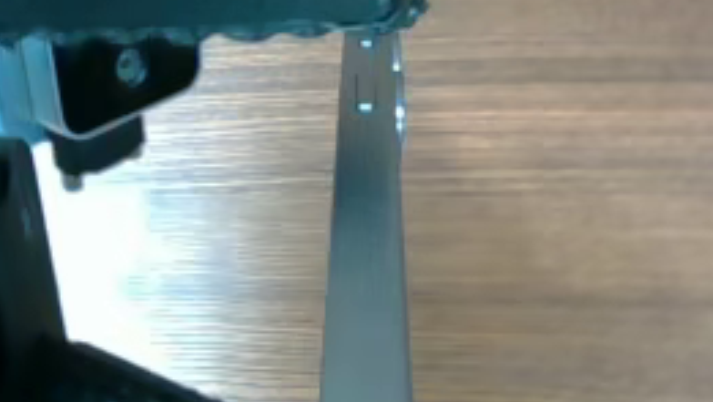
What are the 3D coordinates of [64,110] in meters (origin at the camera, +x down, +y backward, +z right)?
(-0.019, -0.183, -0.060)

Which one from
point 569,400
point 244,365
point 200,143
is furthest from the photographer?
point 200,143

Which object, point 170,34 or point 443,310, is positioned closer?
point 170,34

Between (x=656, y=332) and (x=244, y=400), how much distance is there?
0.18 meters

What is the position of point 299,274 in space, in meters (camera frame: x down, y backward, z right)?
(0.032, -0.395, -0.025)

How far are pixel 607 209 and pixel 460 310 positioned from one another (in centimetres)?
7.8

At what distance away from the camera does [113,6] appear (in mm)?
95

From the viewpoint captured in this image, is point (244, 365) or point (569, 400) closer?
point (569, 400)

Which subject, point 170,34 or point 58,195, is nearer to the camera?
point 170,34

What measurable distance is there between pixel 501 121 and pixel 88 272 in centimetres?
20.2

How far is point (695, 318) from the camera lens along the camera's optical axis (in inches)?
14.43

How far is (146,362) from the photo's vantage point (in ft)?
1.29

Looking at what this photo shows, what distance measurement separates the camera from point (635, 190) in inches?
15.18

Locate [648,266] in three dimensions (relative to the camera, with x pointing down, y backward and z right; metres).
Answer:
(0.028, -0.375, 0.124)

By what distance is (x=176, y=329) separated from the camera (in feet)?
1.30

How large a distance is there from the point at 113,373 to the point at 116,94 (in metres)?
0.06

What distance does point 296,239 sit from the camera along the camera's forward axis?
40.1 centimetres

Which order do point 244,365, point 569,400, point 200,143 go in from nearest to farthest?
point 569,400 → point 244,365 → point 200,143

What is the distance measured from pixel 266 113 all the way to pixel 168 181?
0.185 feet

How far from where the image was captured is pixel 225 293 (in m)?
0.40

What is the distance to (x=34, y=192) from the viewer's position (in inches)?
6.76

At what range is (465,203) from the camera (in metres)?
0.40

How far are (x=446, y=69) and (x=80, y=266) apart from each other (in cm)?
19.3
